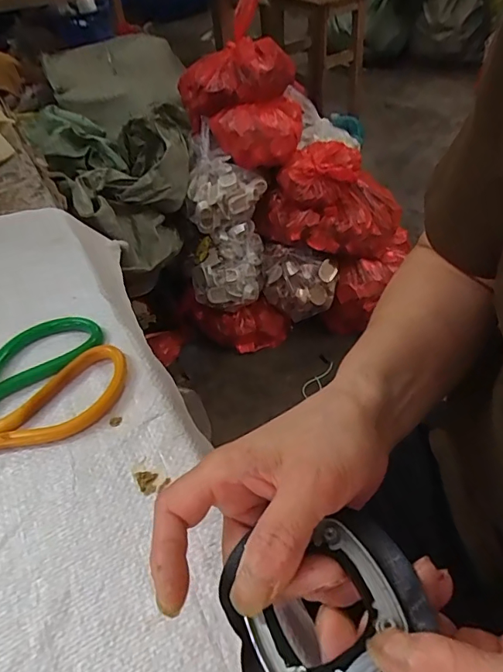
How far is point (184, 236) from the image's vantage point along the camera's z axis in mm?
1226

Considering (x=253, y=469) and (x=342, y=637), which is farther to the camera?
(x=253, y=469)

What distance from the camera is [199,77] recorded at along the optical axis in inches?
44.82

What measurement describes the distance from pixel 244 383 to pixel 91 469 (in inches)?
36.46

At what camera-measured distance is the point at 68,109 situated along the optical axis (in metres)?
1.167

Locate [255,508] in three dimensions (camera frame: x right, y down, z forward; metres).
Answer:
(0.002, 0.079, 0.216)

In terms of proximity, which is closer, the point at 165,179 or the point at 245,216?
the point at 165,179

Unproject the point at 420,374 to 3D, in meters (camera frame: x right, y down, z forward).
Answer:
(0.098, 0.022, 0.271)

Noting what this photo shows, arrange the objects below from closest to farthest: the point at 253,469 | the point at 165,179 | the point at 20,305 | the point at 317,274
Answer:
1. the point at 253,469
2. the point at 20,305
3. the point at 165,179
4. the point at 317,274

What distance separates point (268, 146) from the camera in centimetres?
110.1

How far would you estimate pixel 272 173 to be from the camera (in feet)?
3.863

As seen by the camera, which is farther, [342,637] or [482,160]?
[482,160]

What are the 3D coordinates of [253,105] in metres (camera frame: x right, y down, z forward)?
(0.005, -0.550, 1.136)

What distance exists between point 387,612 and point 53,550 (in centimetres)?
18.2

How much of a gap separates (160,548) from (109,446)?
0.395ft

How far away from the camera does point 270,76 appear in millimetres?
1120

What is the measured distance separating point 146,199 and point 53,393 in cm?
82.6

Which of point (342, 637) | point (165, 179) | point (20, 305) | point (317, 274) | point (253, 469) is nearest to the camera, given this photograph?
point (342, 637)

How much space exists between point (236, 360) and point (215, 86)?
2.182 ft

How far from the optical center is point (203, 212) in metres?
1.153

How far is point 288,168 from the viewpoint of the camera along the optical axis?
1.112 meters

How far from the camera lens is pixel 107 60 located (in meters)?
1.247
